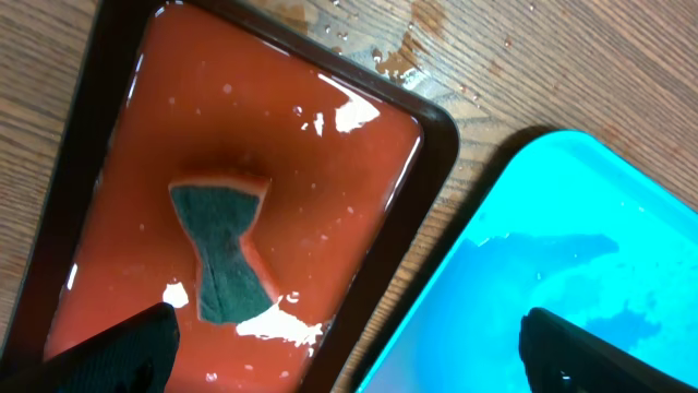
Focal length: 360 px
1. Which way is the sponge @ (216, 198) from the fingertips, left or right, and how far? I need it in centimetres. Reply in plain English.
Around 7.2cm left.
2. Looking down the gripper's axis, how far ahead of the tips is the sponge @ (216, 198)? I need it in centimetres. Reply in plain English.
The sponge @ (216, 198) is 10.2cm ahead.
